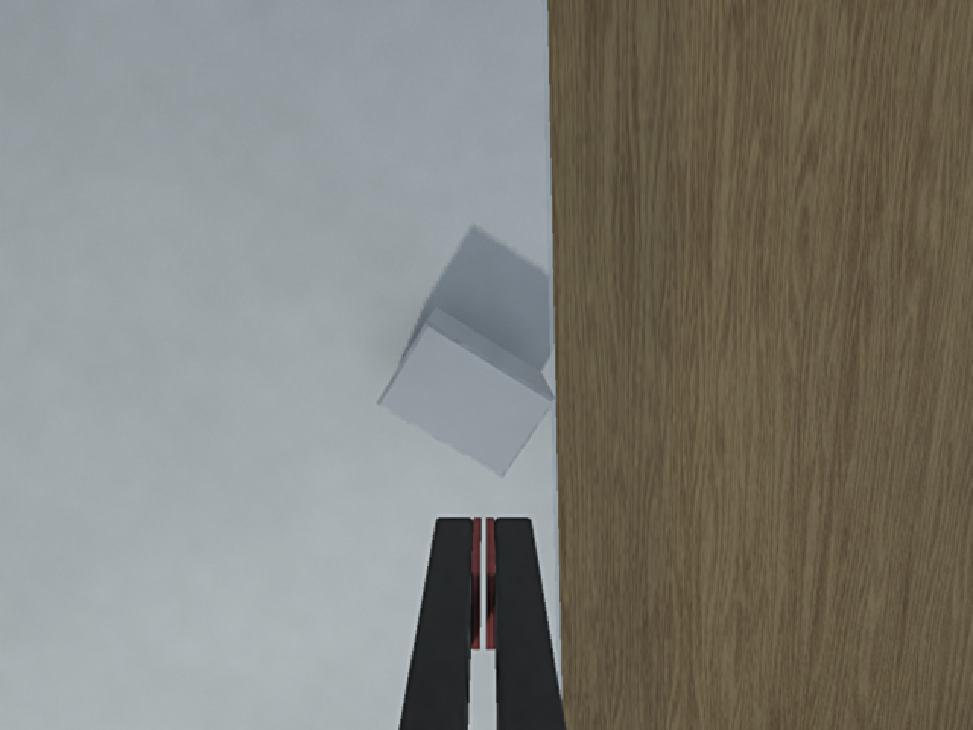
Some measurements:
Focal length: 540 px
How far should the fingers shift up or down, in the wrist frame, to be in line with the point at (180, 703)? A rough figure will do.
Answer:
Down: 13 centimetres
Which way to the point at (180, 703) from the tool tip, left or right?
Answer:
Left
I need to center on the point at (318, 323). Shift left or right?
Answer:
Left
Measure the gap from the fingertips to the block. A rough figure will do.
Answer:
6 centimetres
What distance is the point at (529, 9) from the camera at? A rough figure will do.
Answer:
18 centimetres
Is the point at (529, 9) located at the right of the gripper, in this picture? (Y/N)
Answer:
Y
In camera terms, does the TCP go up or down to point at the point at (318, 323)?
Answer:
Up
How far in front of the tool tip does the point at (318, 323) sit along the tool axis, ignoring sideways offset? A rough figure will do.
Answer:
10 centimetres
